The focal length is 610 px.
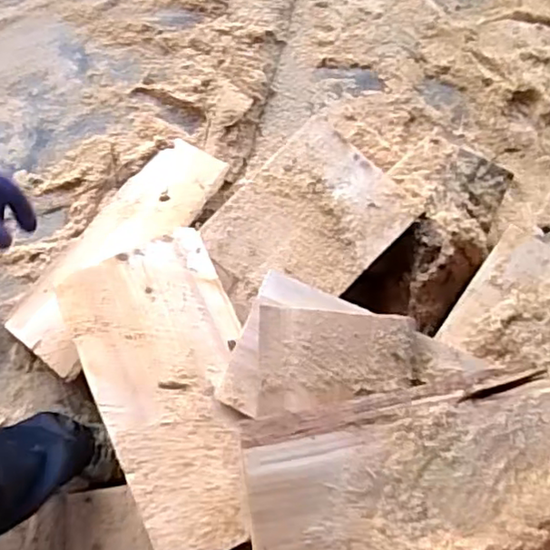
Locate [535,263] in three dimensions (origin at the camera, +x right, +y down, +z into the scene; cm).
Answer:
(43.5, -2.7, 107.4)

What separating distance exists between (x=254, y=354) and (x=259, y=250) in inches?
8.54

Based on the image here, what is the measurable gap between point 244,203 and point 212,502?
0.520 meters

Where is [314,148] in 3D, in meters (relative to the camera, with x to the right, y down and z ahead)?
(0.074, -0.248, 1.160)

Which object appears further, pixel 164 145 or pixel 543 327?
pixel 164 145

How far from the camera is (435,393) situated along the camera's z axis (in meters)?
1.015

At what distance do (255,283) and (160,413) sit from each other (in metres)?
0.294

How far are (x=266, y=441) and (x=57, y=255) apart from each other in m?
0.601

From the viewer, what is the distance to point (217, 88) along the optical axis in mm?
1294

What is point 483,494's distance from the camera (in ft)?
3.169

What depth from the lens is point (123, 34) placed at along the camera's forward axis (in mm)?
1306

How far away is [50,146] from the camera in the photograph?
1.263m

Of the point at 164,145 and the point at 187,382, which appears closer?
the point at 187,382

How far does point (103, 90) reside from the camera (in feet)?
4.239

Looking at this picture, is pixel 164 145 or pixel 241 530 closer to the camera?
pixel 241 530

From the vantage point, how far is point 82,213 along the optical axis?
4.102ft

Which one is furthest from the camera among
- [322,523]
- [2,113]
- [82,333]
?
[2,113]

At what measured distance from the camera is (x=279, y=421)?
987mm

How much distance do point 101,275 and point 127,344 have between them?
0.131 meters

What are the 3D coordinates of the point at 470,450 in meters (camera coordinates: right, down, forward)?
(0.282, 0.249, 0.968)

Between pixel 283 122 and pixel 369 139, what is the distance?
0.193 meters

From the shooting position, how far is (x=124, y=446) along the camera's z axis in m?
1.031

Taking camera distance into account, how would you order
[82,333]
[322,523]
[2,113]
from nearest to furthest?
[322,523]
[82,333]
[2,113]
